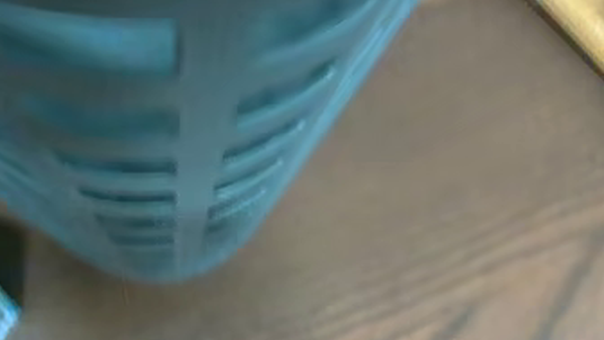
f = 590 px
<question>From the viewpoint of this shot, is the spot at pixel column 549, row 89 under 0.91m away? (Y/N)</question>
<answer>Y.</answer>
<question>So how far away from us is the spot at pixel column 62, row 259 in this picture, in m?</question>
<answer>0.287m.</answer>
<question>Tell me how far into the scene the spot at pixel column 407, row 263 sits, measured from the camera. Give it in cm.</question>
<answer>32.2cm.</answer>
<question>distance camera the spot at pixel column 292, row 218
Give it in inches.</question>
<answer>12.6in.</answer>
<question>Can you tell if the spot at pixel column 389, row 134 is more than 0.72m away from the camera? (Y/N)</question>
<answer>N.</answer>
